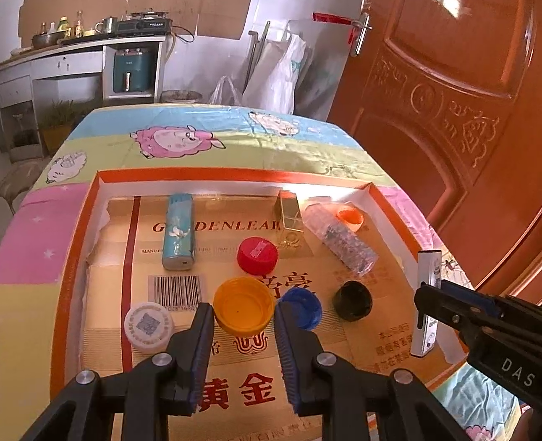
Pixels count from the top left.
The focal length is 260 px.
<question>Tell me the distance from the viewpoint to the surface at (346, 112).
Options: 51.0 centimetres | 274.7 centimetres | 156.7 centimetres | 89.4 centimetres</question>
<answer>89.4 centimetres</answer>
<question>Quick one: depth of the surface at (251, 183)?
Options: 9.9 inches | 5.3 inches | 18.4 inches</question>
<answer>9.9 inches</answer>
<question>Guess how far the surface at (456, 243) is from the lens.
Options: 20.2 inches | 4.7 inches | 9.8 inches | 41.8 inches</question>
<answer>20.2 inches</answer>
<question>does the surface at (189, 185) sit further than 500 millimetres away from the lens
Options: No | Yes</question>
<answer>No</answer>
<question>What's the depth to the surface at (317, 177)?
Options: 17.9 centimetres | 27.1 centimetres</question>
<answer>27.1 centimetres</answer>
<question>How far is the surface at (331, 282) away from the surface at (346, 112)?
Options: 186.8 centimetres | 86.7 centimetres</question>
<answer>86.7 centimetres</answer>
